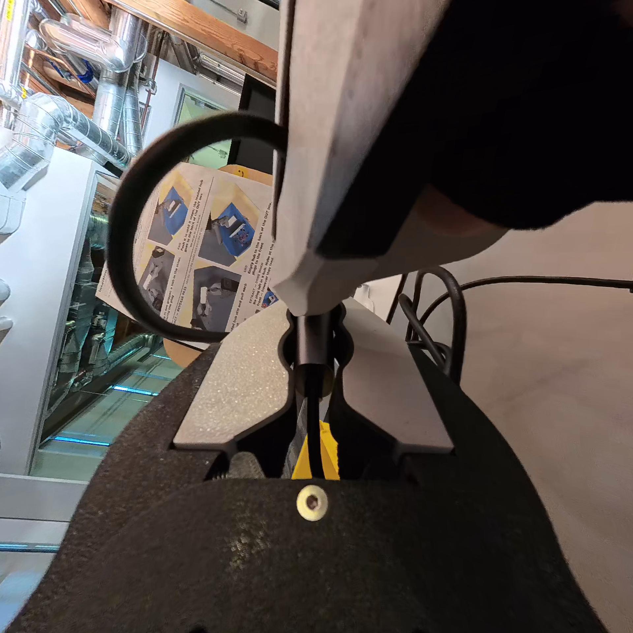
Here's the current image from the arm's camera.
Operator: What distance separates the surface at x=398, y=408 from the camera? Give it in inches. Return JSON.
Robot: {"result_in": 3}
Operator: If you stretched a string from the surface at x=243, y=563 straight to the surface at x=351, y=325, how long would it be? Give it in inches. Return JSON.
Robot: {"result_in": 3}
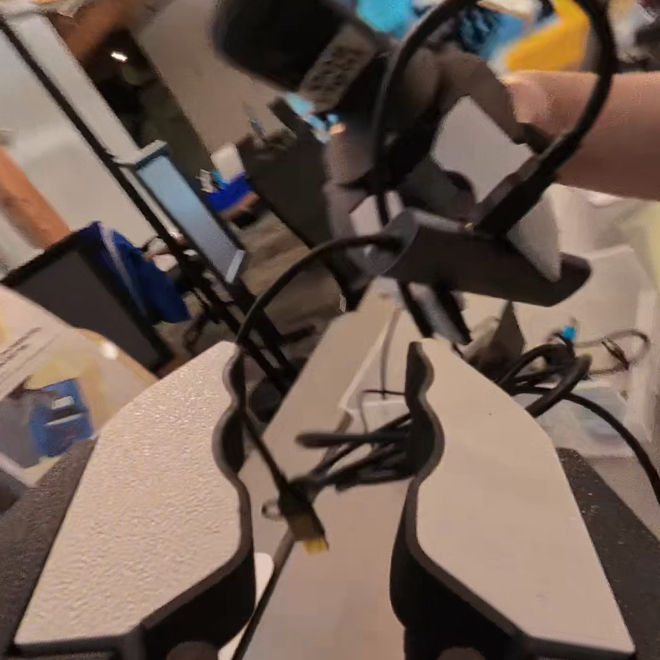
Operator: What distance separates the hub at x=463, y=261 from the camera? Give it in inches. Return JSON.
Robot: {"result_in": 8}
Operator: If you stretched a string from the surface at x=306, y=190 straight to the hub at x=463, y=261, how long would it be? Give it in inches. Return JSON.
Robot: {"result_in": 59}
